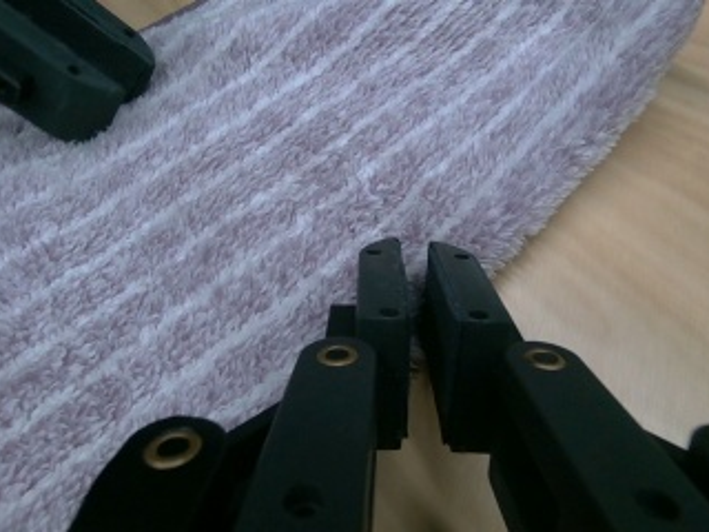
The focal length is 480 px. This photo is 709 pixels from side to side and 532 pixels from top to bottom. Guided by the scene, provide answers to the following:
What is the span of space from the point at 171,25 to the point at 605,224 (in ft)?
0.51

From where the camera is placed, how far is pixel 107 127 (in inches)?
5.63

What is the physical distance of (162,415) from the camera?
0.295 ft

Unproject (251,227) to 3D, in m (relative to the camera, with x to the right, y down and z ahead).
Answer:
(-0.023, -0.009, 0.109)

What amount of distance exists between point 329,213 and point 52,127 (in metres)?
0.09

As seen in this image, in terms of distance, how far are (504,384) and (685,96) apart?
0.13 metres

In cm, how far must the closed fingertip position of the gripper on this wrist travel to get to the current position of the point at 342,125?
4.9

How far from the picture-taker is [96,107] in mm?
136

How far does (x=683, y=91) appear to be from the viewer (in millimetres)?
142

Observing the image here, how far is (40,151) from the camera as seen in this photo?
140mm

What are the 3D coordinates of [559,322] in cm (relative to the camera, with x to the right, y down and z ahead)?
(4.7, 1.3, 10.9)

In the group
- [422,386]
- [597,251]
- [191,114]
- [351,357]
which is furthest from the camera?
[191,114]

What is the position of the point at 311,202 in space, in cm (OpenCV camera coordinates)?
(-1.0, -1.4, 11.1)

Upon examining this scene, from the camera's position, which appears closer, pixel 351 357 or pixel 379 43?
pixel 351 357

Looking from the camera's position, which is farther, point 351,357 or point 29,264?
point 29,264

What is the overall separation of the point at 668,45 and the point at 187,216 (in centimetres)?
12.5

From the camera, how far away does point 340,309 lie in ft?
0.28

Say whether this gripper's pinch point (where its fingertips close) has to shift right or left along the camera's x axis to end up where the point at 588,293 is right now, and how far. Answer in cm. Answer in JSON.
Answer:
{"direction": "right", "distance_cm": 4.2}

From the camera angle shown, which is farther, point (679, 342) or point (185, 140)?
point (185, 140)

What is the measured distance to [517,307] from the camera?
112 mm

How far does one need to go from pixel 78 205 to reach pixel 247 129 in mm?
45

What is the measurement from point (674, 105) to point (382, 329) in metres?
0.13

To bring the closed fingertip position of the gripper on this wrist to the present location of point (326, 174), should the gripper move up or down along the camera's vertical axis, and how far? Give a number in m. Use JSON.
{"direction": "up", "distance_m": 0.029}

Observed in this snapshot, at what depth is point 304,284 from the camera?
0.10 m

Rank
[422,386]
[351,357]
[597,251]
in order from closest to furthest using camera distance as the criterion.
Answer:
[351,357] → [422,386] → [597,251]

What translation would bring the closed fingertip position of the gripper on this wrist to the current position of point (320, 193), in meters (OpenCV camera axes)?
(-0.021, -0.023, 0.000)

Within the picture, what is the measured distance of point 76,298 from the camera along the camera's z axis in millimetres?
103
